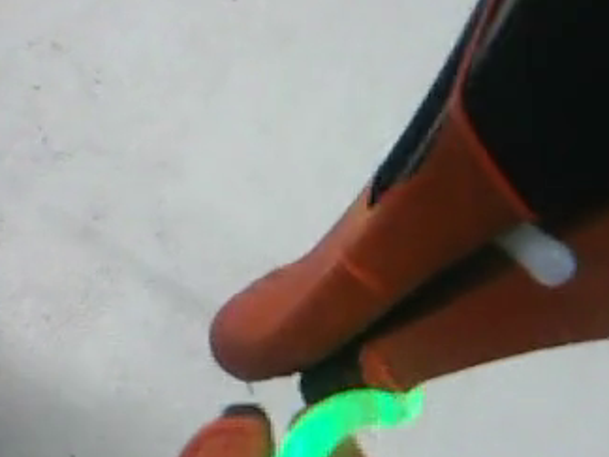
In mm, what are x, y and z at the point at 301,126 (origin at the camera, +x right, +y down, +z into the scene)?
(-1, -34, 313)

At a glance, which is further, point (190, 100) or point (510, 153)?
point (190, 100)

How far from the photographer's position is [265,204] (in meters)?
0.297

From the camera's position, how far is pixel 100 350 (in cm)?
26.0

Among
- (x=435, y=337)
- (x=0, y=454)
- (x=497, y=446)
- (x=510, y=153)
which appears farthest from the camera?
(x=497, y=446)

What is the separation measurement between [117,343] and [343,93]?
0.396 feet

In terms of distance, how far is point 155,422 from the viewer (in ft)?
0.850

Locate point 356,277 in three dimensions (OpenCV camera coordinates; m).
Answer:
(0.007, 0.007, 0.135)

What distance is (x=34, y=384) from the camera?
25.1cm

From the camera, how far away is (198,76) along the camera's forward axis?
12.02 inches

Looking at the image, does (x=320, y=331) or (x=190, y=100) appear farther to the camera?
(x=190, y=100)

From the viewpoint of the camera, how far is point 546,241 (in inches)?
4.68

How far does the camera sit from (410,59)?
339mm

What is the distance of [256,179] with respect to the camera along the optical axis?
299 millimetres

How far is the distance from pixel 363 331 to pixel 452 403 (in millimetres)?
164

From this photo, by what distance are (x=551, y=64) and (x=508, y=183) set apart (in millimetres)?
17

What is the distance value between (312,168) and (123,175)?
0.064m

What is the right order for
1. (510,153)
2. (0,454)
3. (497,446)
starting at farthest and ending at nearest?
(497,446) → (0,454) → (510,153)

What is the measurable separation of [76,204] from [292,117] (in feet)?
0.265

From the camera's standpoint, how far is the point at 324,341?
0.471 feet

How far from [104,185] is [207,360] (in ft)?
0.202

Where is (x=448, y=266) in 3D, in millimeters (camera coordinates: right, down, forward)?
(20, 5, 127)

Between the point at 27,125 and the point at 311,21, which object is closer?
the point at 27,125
